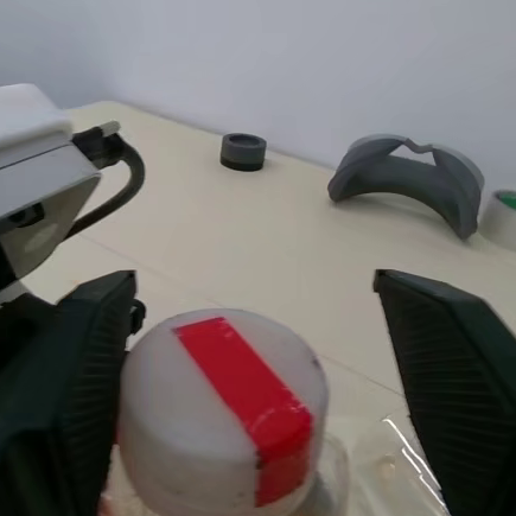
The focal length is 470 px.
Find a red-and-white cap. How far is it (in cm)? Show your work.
Pixel: (222, 408)
Edges: (119, 417), (326, 417)
Size in pixels = 326 - 119 = 207 px
True size ≈ 3.6 cm
Distance from the camera = focal length · true size / size in pixels = 470 · 3.6 / 207 = 8.2 cm
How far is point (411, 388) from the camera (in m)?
0.086
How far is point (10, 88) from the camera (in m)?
0.103
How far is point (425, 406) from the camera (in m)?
0.080
